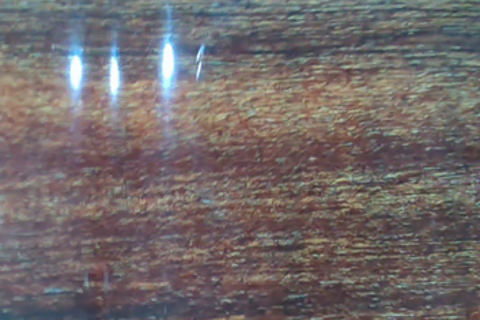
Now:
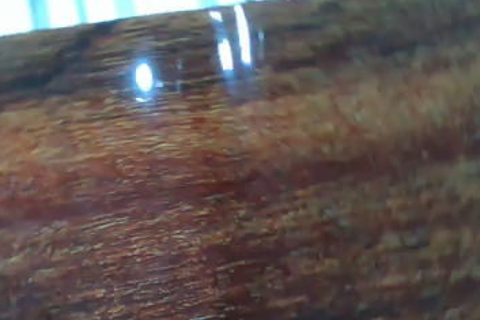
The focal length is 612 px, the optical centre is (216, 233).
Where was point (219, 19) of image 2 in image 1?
out of view
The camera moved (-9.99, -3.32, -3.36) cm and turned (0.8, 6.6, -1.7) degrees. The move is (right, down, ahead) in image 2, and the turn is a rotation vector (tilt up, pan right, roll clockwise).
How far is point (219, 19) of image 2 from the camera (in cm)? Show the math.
In image 1: out of view, so can't triangulate
Depth ≈ 31.9 cm
